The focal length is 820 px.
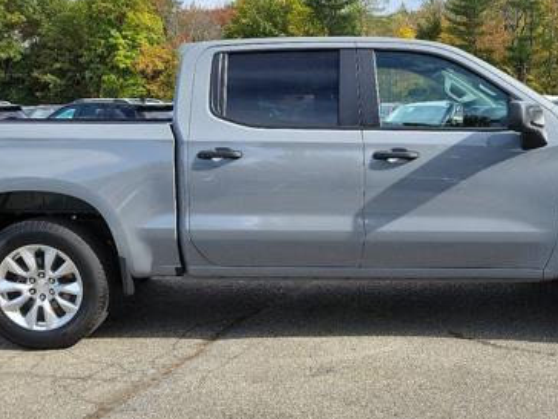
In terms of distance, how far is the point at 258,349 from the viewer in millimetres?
5231

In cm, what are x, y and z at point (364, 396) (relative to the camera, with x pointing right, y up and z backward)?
(45, -99, -429)

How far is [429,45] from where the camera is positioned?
5368mm

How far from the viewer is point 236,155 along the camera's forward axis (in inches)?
203

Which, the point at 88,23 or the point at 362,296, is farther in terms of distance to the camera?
the point at 88,23

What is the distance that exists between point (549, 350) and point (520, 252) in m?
0.64

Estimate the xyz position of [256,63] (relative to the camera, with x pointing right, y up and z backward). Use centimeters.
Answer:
(-14, 96, -540)

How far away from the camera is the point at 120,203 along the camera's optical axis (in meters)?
5.26

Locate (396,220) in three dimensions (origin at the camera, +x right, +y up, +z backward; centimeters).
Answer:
(74, -7, -512)

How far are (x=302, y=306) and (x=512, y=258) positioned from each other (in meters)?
1.83

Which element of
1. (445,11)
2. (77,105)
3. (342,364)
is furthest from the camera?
(445,11)

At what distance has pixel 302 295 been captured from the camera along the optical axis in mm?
6688

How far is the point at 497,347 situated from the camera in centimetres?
511

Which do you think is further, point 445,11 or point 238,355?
point 445,11

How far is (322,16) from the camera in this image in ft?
221

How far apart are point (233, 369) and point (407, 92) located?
204 centimetres

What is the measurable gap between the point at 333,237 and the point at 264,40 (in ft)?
4.54

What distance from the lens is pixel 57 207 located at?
5.54m

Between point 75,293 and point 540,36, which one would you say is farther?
point 540,36

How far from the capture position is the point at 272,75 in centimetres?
535

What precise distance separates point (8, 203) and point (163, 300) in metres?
1.67

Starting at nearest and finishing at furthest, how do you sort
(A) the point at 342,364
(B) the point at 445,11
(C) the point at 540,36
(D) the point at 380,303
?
1. (A) the point at 342,364
2. (D) the point at 380,303
3. (C) the point at 540,36
4. (B) the point at 445,11

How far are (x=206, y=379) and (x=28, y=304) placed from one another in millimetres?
1471
